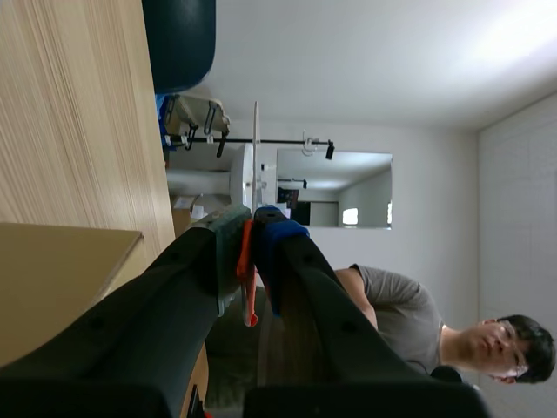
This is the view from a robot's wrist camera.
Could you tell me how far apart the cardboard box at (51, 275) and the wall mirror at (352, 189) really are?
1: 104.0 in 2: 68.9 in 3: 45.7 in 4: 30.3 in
1
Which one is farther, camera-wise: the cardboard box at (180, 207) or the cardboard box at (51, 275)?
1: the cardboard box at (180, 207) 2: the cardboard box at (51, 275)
1
